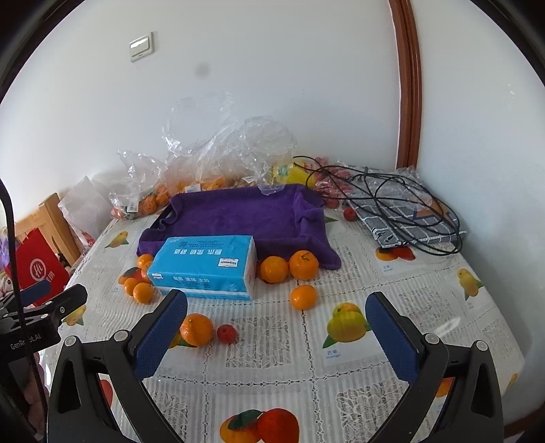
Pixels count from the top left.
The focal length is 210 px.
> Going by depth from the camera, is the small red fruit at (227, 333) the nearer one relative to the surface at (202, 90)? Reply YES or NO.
YES
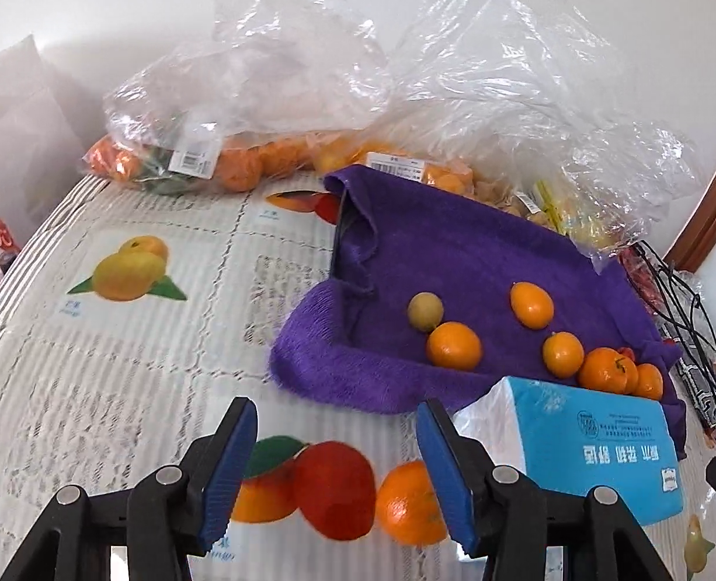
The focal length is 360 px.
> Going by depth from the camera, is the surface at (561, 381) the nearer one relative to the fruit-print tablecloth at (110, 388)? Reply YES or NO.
NO
